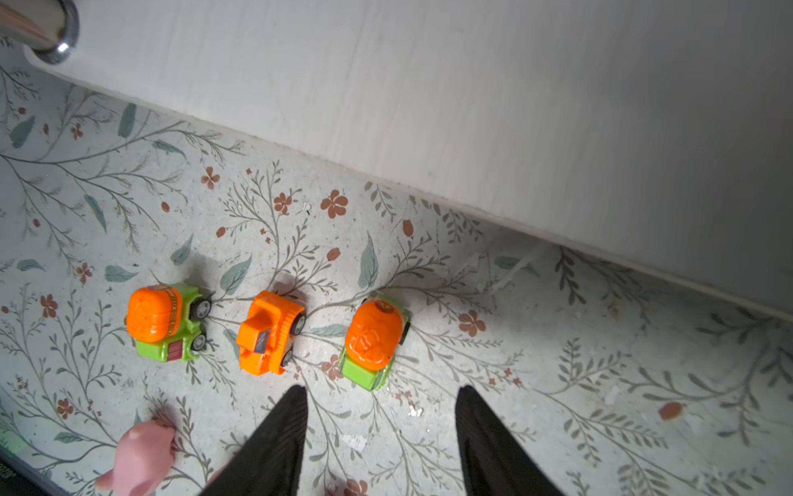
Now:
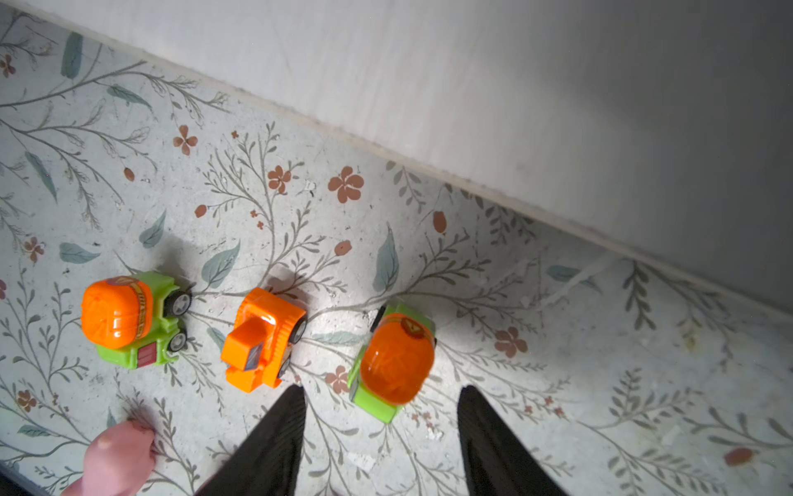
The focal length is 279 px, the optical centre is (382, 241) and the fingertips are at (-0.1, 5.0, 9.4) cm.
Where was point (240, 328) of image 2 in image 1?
[251, 318]
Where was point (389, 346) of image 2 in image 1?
[365, 320]
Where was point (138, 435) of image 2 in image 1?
[161, 430]
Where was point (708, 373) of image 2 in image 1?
[633, 338]
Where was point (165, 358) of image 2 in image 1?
[189, 355]
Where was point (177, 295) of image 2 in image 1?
[200, 301]
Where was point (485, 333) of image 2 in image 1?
[450, 317]
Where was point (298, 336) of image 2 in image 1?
[299, 329]
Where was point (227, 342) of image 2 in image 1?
[240, 331]
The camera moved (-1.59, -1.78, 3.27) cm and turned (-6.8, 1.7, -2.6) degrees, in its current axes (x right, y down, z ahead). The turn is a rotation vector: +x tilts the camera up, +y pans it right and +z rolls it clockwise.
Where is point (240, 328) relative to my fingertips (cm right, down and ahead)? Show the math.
Match in image 1: (251, 318)
Lens distortion: small
Without the rotation = (251, 318) rotated by (6.8, -1.7, 2.6) degrees = (241, 278)
Parallax in y = 278 − 328 = -50 px
Pixels from centre = 278 − 241 = 37 px
Depth = (focal length × move down − pixels from centre × move ahead) / parallax = (279 × (-1.78) − 37 × 3.27) / (-50) = (-496.62 − 120.99) / (-50) = -617.61 / (-50) = 12.4 cm
Right of the camera ≈ -6.3 cm
Down from the camera ≈ 3.6 cm
From the fingertips = (right, down, depth) − fingertips = (-6.3, 3.6, 12.4) − (-0.1, 5.0, 9.4) = (-6.2, -1.4, 3.0) cm
Would the fingertips close on that exact spot? no
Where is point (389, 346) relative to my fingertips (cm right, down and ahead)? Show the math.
Match in image 1: (365, 320)
Lens distortion: small
Without the rotation = (365, 320) rotated by (6.8, -1.7, 2.6) degrees = (354, 284)
Parallax in y = 284 − 346 = -62 px
Pixels from centre = 284 − 241 = 43 px
Depth = (focal length × move down − pixels from centre × move ahead) / parallax = (279 × (-1.78) − 43 × 3.27) / (-62) = (-496.62 − 140.61) / (-62) = -637.23 / (-62) = 10.3 cm
Right of the camera ≈ 0.2 cm
Down from the camera ≈ 3.6 cm
From the fingertips = (right, down, depth) − fingertips = (0.2, 3.6, 10.3) − (-0.1, 5.0, 9.4) = (0.3, -1.4, 0.9) cm
Would the fingertips close on that exact spot? maybe
